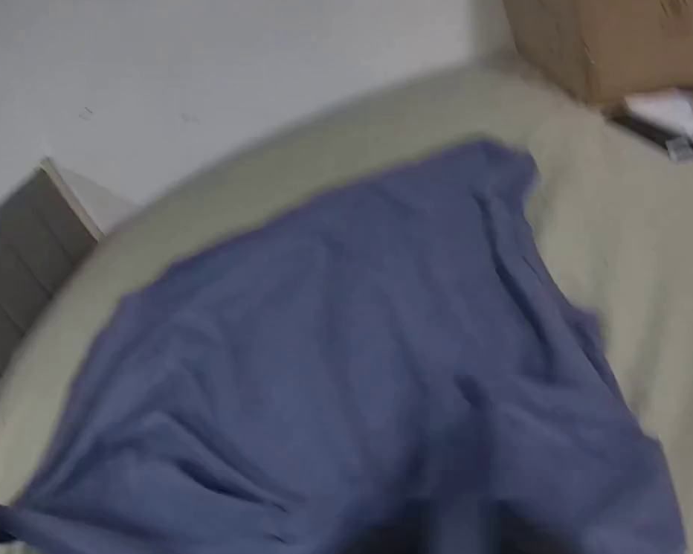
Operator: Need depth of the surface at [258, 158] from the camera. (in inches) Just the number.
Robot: 40.1
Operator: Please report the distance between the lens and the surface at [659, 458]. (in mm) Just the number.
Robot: 149
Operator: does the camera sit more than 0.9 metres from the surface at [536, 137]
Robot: No
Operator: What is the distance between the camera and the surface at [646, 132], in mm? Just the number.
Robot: 381
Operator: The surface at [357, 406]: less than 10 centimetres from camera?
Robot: No
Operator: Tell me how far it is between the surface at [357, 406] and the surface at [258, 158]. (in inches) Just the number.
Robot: 34.3
